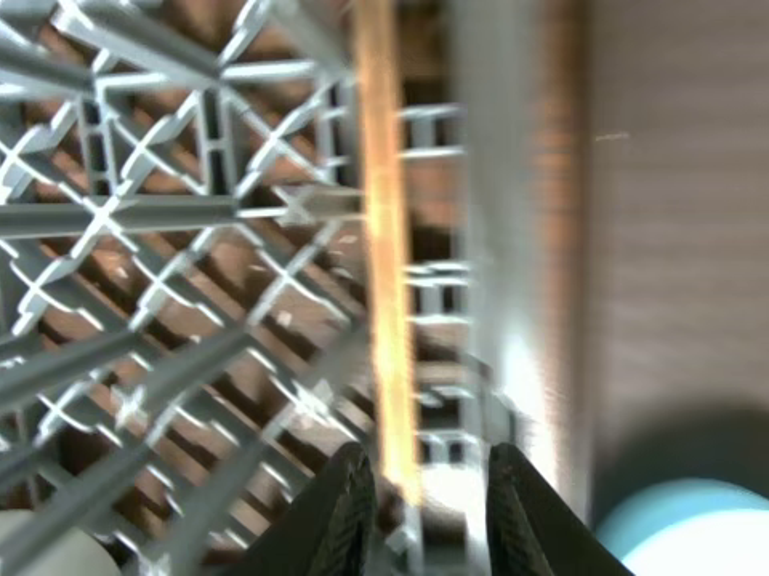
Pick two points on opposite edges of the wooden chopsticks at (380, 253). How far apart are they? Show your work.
Physical size: about 1.6 cm
Edges: (365, 254), (407, 252)
Size in the image = sqrt((407 - 365)^2 + (254 - 252)^2) = 42 px
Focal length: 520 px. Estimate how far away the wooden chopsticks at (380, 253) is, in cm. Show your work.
Depth = focal length * physical size / size in the image = 520 * 1.6 / 42 = 19.8 cm
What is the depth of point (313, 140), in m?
0.20
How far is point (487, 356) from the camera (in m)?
0.21
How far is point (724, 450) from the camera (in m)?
0.22
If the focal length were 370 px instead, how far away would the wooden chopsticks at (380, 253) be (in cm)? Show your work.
Depth = focal length * physical size / size in the image = 370 * 1.6 / 42 = 14.1 cm
